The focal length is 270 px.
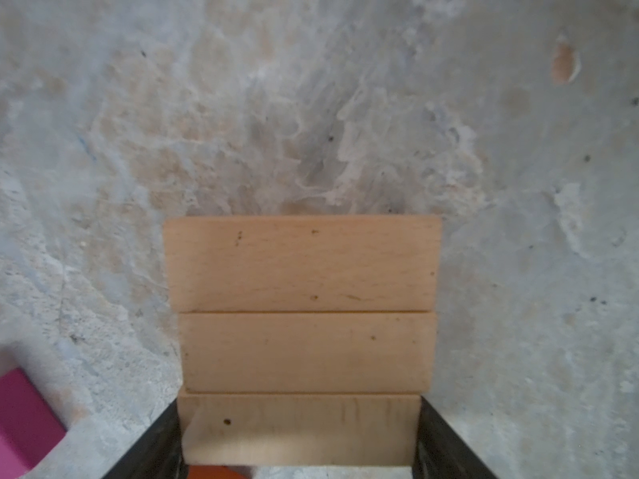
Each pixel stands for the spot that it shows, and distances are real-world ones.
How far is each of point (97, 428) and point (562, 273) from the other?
174 millimetres

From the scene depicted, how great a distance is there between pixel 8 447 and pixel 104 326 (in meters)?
0.044

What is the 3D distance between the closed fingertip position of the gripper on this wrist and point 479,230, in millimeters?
83

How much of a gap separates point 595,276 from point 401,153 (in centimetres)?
7.6

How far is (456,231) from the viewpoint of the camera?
0.090 m

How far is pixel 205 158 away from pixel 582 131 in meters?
0.113

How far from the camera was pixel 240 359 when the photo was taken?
0.075 m

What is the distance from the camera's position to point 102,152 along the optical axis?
79mm

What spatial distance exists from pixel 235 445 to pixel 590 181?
5.27 inches

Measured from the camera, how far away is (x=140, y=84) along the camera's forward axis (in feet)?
0.254

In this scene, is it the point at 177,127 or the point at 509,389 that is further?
the point at 509,389

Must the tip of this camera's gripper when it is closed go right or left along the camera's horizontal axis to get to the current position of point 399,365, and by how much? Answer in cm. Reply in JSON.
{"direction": "right", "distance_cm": 3.1}

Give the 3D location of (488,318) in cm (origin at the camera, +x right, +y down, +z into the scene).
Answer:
(5.8, 2.6, 9.5)

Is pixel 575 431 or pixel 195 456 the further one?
pixel 575 431

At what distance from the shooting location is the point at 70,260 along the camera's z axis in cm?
8.3

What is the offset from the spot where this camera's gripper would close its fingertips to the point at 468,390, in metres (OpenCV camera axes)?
(0.062, -0.005, 0.009)

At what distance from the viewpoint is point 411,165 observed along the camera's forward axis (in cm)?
8.6

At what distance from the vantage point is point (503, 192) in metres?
0.089

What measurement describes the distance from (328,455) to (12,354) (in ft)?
0.379

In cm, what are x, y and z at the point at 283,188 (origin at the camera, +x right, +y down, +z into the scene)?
(-1.2, -1.5, 8.5)

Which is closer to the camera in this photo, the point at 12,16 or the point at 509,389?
the point at 12,16

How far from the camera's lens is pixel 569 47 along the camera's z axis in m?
0.085

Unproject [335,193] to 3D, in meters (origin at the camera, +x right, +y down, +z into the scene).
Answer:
(0.005, -0.013, 0.086)

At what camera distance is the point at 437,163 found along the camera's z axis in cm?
8.7
